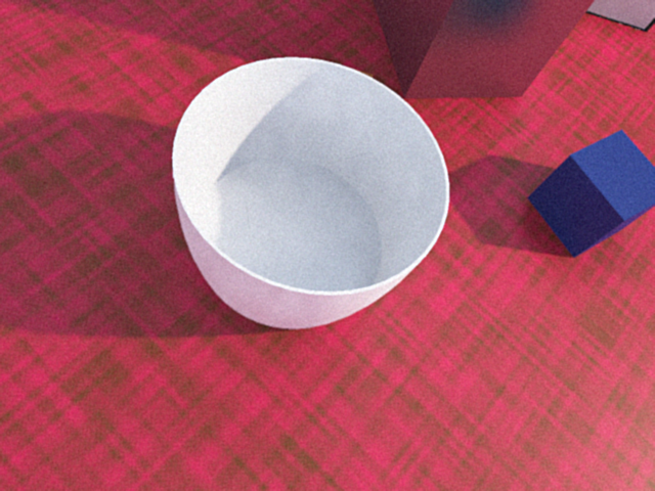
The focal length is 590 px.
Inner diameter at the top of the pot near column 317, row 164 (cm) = 11.7
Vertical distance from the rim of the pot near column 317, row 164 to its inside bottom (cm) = 6.6
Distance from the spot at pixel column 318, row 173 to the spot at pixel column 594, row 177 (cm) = 15.0
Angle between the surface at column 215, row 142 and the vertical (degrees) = 9
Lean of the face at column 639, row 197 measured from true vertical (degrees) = 90
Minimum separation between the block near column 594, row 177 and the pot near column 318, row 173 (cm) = 9.6
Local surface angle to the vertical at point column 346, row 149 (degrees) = 12
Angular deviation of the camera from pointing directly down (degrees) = 30
